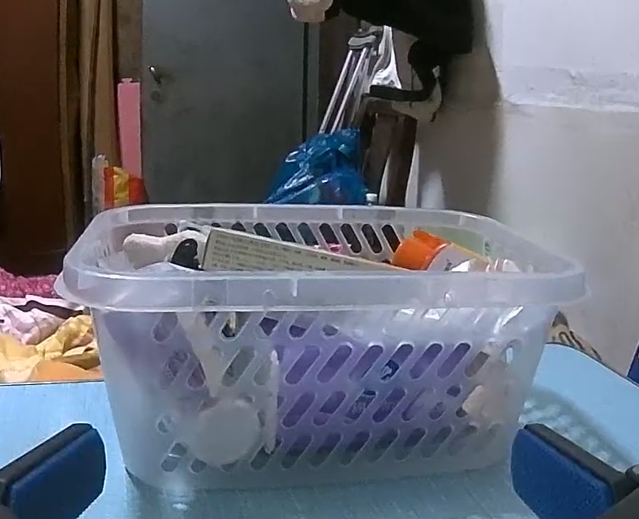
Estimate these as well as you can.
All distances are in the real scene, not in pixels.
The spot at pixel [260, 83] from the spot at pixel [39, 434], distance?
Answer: approx. 2.58 m
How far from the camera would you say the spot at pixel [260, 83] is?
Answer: approx. 2.79 m
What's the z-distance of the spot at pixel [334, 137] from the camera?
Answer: approx. 1.92 m
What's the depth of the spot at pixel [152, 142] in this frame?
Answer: approx. 2.68 m
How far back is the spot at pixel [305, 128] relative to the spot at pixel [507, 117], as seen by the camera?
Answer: approx. 1.56 m
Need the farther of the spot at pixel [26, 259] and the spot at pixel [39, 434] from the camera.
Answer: the spot at pixel [26, 259]
